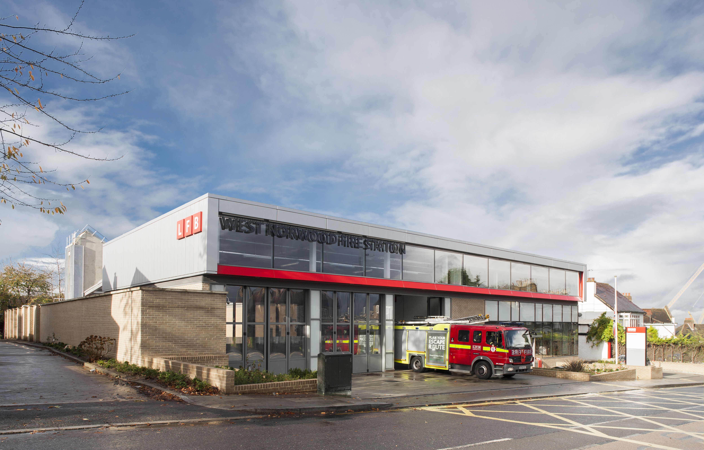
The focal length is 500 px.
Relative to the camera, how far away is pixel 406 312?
2919cm

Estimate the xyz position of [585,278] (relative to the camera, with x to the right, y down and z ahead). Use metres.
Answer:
(17.56, 3.98, 37.72)

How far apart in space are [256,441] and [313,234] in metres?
13.4

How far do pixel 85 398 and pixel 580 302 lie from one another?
36110mm

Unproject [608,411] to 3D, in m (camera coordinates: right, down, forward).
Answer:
(6.87, 5.01, 13.47)

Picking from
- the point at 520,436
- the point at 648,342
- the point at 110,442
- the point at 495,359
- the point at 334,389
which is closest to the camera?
the point at 110,442

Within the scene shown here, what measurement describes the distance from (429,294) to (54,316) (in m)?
21.5

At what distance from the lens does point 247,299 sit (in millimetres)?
19469

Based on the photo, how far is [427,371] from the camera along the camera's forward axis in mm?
24203

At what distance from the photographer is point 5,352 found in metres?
23.7

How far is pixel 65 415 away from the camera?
9.57 m

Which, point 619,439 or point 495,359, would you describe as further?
point 495,359

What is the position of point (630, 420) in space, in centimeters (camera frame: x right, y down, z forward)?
(664, 466, 1195)

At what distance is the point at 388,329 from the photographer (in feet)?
80.6

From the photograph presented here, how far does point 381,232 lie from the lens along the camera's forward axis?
24.1 metres

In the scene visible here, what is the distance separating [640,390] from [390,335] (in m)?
10.7

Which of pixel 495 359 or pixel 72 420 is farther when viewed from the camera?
pixel 495 359

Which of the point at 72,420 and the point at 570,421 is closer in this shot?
the point at 72,420

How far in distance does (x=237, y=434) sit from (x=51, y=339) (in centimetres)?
2588

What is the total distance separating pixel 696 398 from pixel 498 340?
23.1 feet

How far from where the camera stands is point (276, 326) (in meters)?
20.2

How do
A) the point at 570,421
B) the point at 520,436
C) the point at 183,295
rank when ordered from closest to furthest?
the point at 520,436, the point at 570,421, the point at 183,295

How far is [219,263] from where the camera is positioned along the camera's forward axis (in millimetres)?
18438
